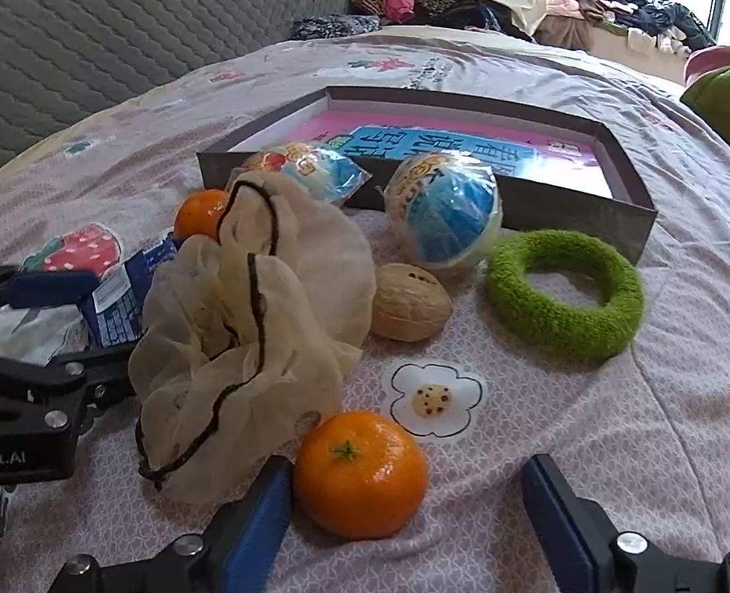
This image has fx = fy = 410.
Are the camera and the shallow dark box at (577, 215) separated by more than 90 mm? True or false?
True

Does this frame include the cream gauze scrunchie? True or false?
True

